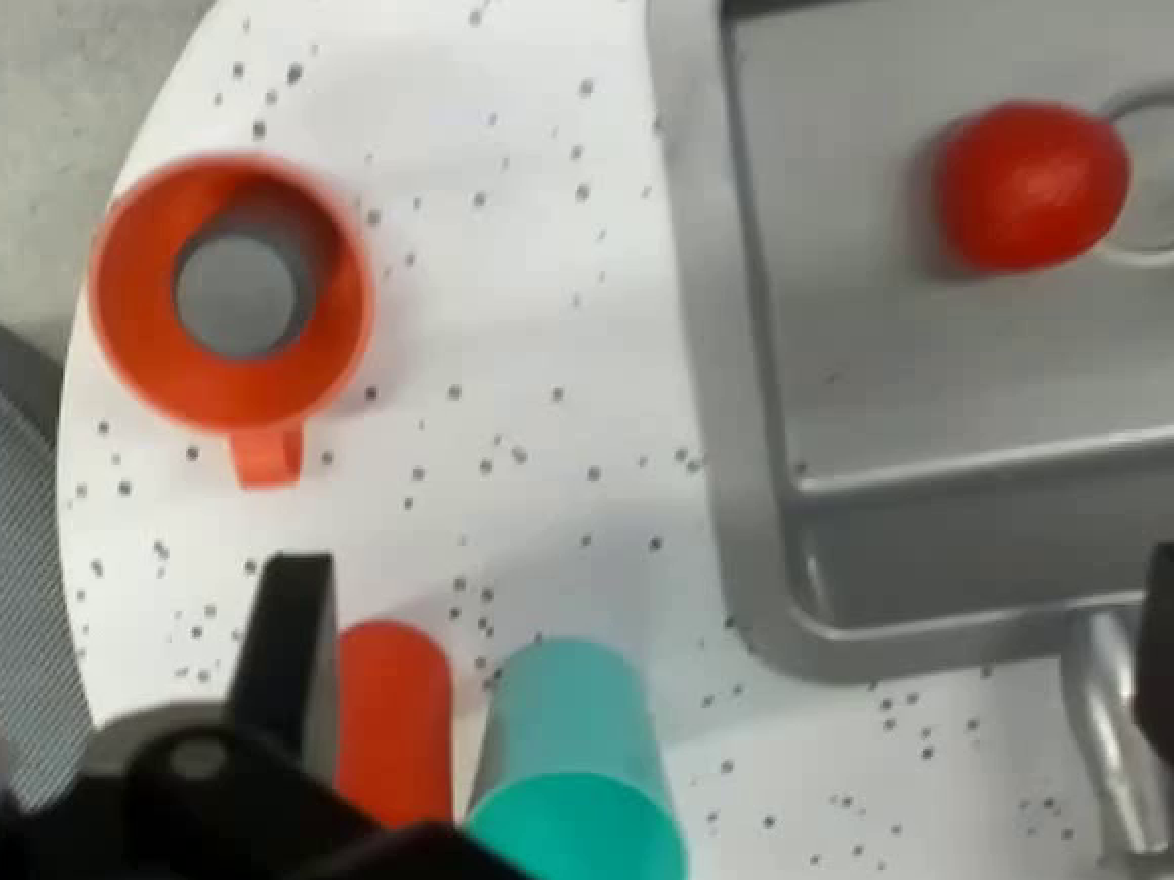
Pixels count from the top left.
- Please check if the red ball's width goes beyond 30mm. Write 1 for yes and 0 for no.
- 1
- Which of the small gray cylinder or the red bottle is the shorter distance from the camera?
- the small gray cylinder
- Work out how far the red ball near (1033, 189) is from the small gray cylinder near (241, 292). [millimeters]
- 184mm
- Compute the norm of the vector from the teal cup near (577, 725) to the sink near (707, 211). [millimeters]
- 111mm
